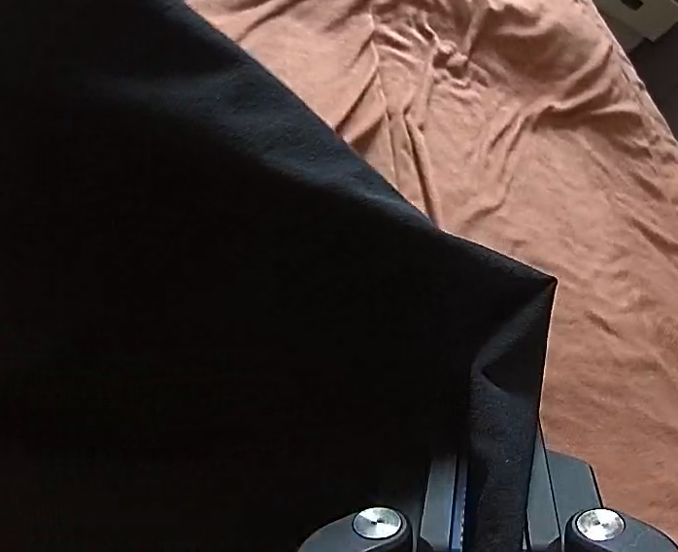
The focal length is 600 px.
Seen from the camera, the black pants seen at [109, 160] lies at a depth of 0.12 m.
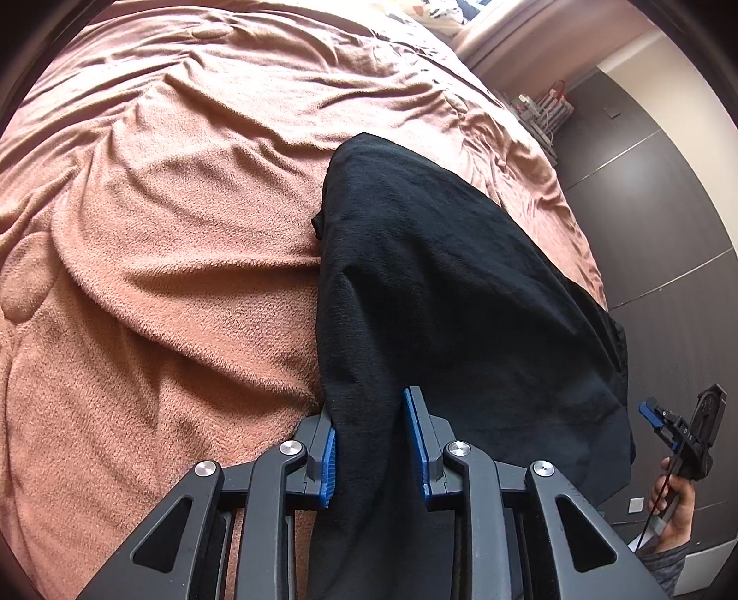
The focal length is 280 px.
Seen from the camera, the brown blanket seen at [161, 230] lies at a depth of 0.11 m.
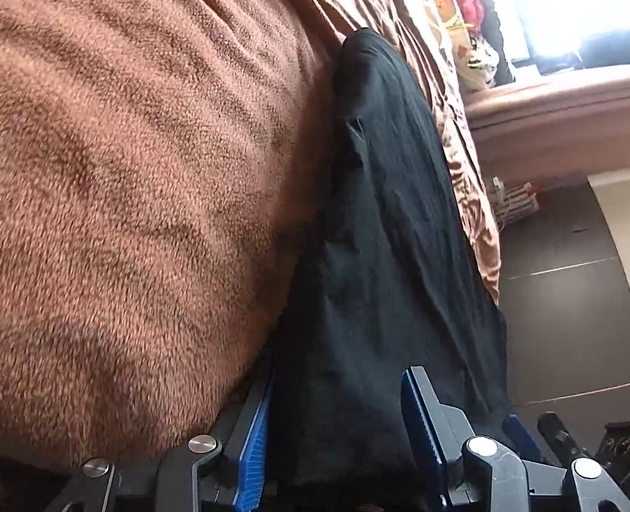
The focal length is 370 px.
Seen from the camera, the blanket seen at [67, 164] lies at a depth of 0.07 m.
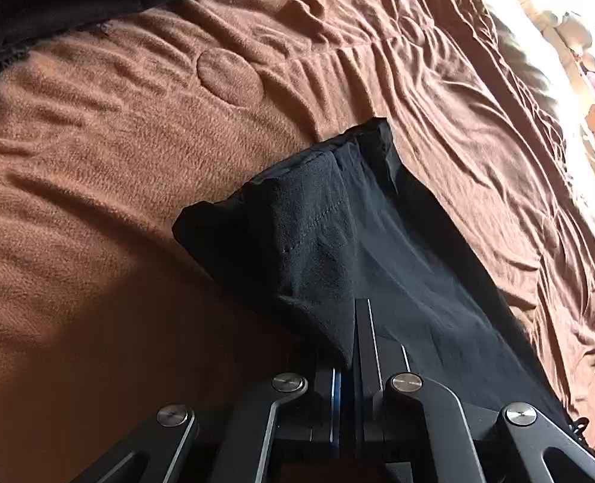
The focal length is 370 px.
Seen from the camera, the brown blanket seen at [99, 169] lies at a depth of 0.16 m.
